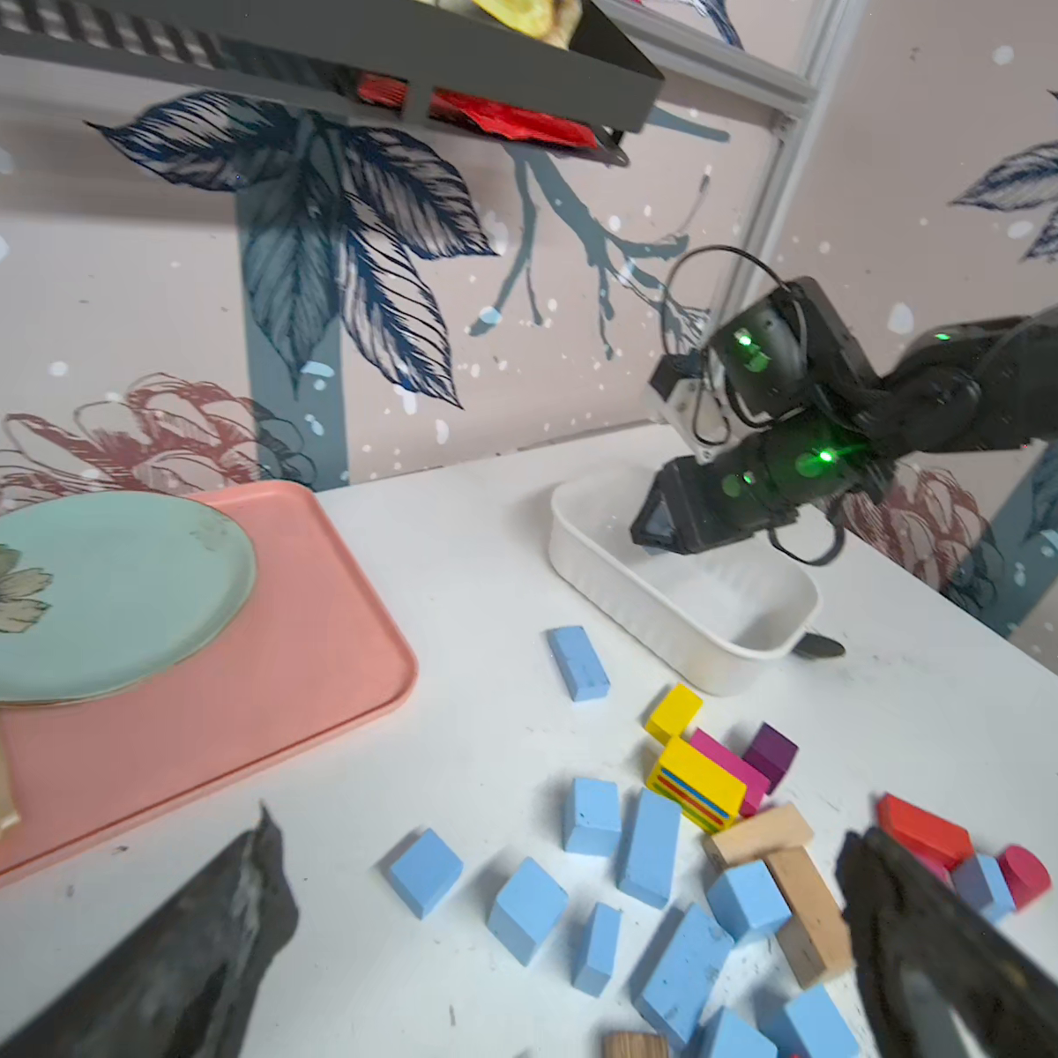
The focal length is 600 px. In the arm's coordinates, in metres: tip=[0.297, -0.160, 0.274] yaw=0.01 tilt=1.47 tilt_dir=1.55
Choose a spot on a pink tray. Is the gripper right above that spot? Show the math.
Pink tray: pixel (306, 666)
Spot straight below the gripper: below the image
Error right in the image ≈ -0.130 m
Error up in the image ≈ 0.249 m
Image right, in the arm's axes = (cos(yaw), sin(yaw)) = (cos(0.01), sin(0.01)) = (1.000, 0.010)
Image up, in the arm's axes = (-sin(yaw), cos(yaw)) = (-0.010, 1.000)
Move = error right · image right + error up · image up = -0.130 · (1.000, 0.010) + 0.249 · (-0.010, 1.000) = (-0.132, 0.248) m
Target = tip + move = (0.297, -0.160) + (-0.132, 0.248) = (0.165, 0.088) m
Length of the move = √((-0.132)² + 0.248²) = 0.281 m
Lined up (within 0.02 m)? 0.281 ≥ 0.02, so no
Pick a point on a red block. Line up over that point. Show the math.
Red block: pixel (928, 835)
Spot straight below the gripper: below the image
Error right in the image ≈ 0.322 m
Error up in the image ≈ 0.184 m
Image right, in the arm's axes = (cos(yaw), sin(yaw)) = (cos(0.01), sin(0.01)) = (1.000, 0.010)
Image up, in the arm's axes = (-sin(yaw), cos(yaw)) = (-0.010, 1.000)
Move = error right · image right + error up · image up = 0.322 · (1.000, 0.010) + 0.184 · (-0.010, 1.000) = (0.320, 0.187) m
Target = tip + move = (0.297, -0.160) + (0.320, 0.187) = (0.617, 0.027) m
Length of the move = √(0.320² + 0.187²) = 0.371 m
Lined up already (within 0.02 m)? 0.371 ≥ 0.02, so no
